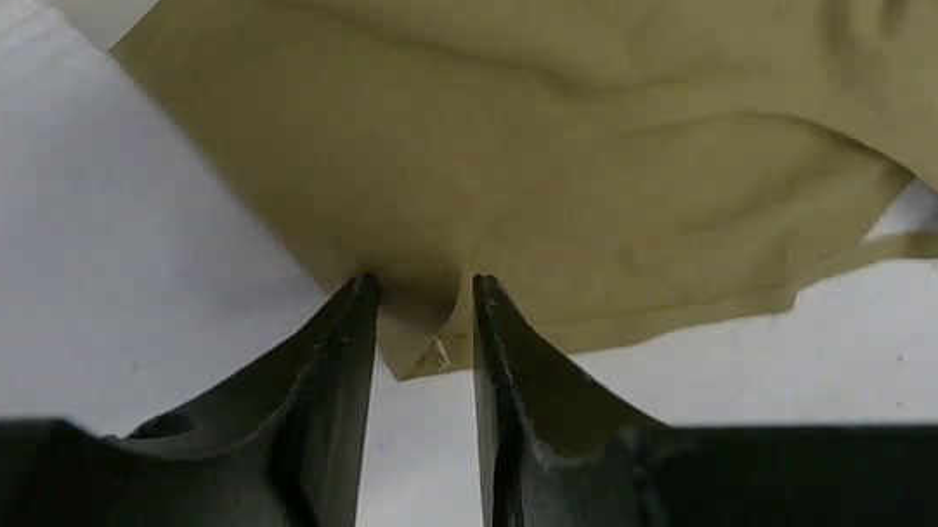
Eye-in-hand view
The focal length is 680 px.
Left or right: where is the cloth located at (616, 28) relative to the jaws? Right.
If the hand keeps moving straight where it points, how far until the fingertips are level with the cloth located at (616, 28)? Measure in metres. 0.051 metres.
